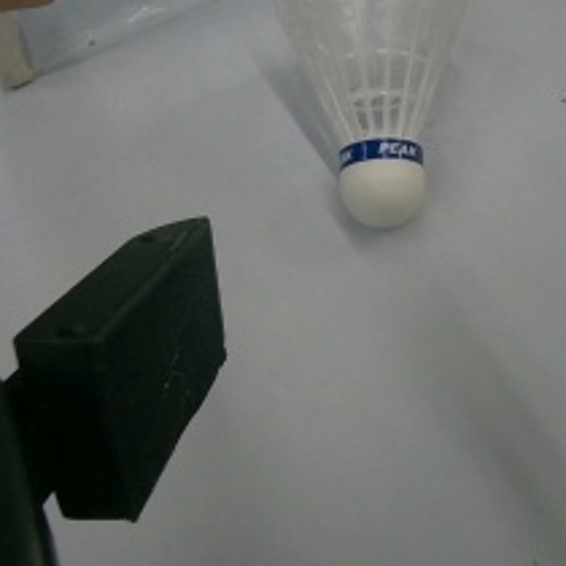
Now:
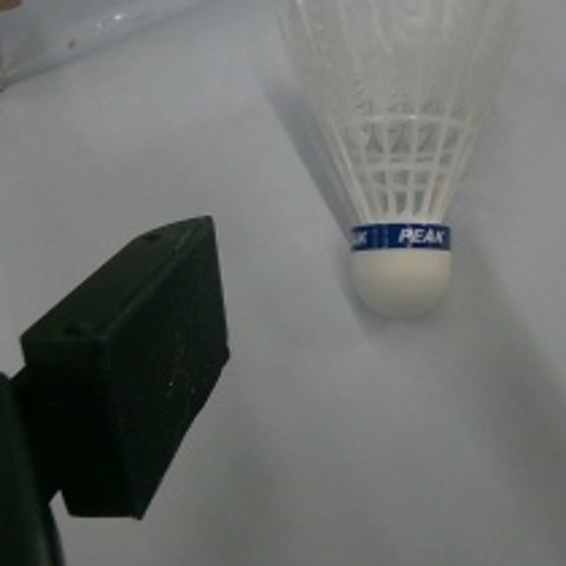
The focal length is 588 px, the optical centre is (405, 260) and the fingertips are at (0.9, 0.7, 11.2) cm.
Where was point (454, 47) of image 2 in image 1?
out of view
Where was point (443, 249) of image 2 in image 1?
[416, 162]
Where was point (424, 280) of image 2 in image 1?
[401, 186]
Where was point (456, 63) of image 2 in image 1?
[418, 11]
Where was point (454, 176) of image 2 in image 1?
[422, 104]
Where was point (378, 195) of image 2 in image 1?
[358, 117]
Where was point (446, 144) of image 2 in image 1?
[413, 75]
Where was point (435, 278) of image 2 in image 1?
[411, 186]
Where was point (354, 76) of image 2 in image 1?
[335, 22]
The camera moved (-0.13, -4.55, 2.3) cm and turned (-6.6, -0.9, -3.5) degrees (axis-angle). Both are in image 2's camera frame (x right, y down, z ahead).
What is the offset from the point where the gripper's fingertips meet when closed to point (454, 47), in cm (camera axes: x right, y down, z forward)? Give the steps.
In image 1: out of view, so can't triangulate
Estimated depth ≈ 14.3 cm
Right of the camera = (x - centre x) · depth / focal length = (454 - 405) · 14.3 / 588 = 1.2 cm
Down from the camera = (y - centre y) · depth / focal length = (47 - 260) · 14.3 / 588 = -5.2 cm
From the fingertips = (right, down, depth) - fingertips = (1.2, -5.2, 14.3) - (0.9, 0.7, 11.2) = (0.3, -5.9, 3.1) cm
Between the fingers? no
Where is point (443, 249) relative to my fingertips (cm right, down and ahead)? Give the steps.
In image 1: (416, 162)
Lens distortion: small
Without the rotation = (416, 162) rotated by (6.6, 0.9, 3.5) degrees = (434, 92)
Shift in y = 92 - 249 = -157 px
Pixels from centre = 92 - 260 = -168 px
Depth = (focal length · move down - pixels from centre · move ahead) / shift = (588 · (-4.55) - (-168) · 2.3) / (-157) = (-2675.4 - (-386.4)) / (-157) = -2289 / (-157) = 14.6 cm
Right of the camera = (x - centre x) · depth / focal length = (443 - 405) · 14.6 / 588 = 0.9 cm
Down from the camera = (y - centre y) · depth / focal length = (249 - 260) · 14.6 / 588 = -0.3 cm
From the fingertips = (right, down, depth) - fingertips = (0.9, -0.3, 14.6) - (0.9, 0.7, 11.2) = (0.0, -1.0, 3.4) cm
Between the fingers? no
